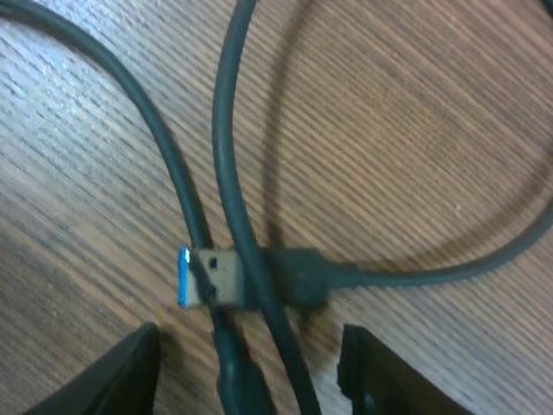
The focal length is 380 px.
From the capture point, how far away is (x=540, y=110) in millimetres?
117

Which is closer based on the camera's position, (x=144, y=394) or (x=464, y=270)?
(x=144, y=394)

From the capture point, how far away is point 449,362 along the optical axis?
11.0 centimetres

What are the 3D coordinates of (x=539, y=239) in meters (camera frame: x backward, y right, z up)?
(-0.116, 0.079, -0.010)

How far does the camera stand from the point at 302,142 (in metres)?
0.10

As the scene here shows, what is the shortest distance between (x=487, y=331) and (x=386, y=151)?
61 millimetres

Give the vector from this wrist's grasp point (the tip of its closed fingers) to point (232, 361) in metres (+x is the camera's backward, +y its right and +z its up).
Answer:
(-0.001, -0.006, -0.005)

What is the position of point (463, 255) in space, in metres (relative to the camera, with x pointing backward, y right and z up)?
(-0.112, 0.054, -0.014)

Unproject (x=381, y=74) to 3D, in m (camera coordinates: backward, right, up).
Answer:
(-0.110, 0.030, 0.039)

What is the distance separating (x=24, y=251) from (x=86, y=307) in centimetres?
2.2

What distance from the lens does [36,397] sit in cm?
9.2

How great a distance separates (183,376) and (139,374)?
0.03 m

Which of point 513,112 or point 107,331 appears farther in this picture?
point 513,112

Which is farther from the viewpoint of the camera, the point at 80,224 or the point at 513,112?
the point at 513,112

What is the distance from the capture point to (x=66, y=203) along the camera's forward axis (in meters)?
0.10

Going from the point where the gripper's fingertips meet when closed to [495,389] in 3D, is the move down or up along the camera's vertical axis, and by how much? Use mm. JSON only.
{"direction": "down", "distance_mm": 19}

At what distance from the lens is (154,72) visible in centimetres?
9.9

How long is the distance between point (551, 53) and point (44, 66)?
148 mm

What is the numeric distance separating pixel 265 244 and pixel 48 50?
0.08 m

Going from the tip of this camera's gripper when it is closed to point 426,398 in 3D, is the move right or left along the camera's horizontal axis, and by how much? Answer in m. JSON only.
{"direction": "right", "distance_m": 0.030}

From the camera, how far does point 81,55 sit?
0.10 m

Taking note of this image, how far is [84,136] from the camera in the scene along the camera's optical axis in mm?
96

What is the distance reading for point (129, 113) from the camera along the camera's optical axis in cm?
9.8

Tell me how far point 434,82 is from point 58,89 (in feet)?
0.35

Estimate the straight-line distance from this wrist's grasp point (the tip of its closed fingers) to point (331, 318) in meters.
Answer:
0.02
